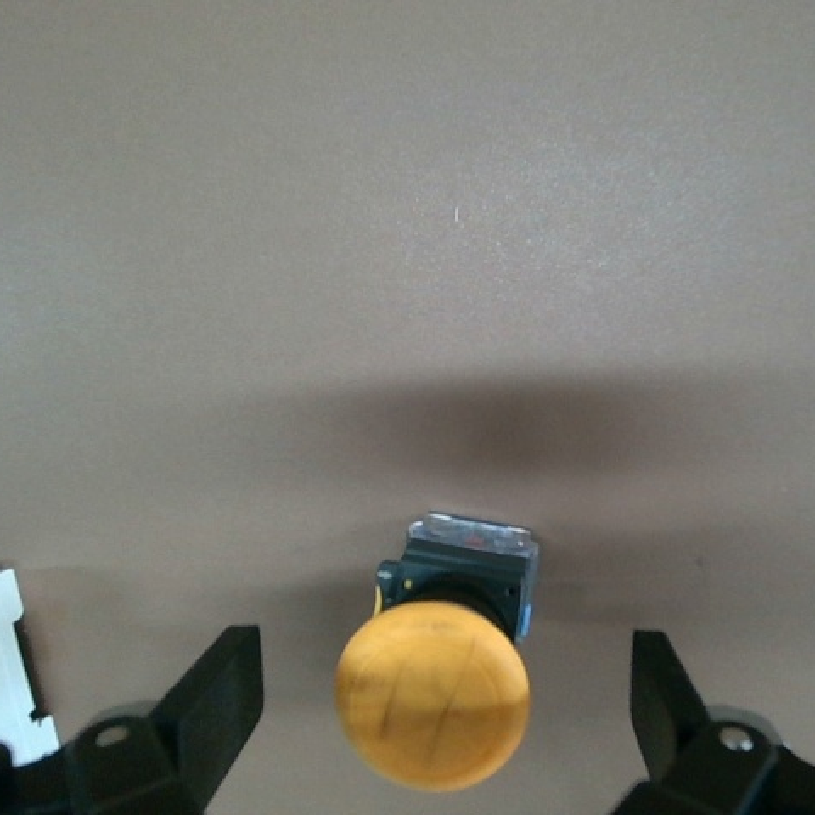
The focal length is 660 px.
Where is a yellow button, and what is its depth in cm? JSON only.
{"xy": [430, 686], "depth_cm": 12.7}
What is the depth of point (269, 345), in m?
0.197
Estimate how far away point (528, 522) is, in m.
0.199
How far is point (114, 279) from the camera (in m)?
0.198
